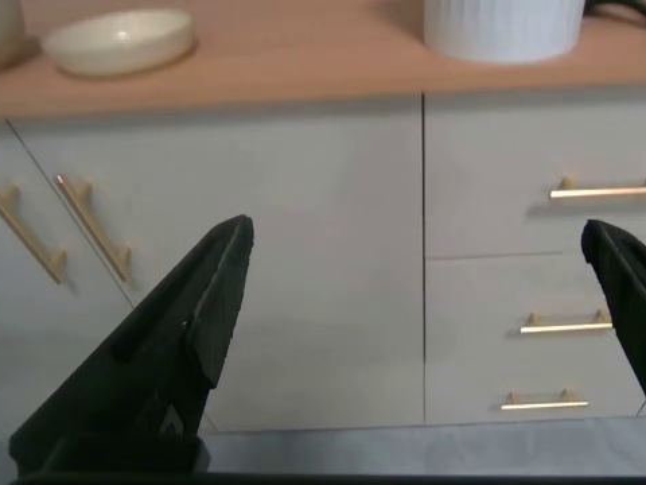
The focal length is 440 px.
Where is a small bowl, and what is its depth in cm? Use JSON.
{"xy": [135, 46], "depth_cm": 37.4}
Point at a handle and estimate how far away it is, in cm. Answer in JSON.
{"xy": [50, 262], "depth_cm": 50.5}
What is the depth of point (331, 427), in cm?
87.2
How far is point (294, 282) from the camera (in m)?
0.563
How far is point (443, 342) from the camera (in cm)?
66.2
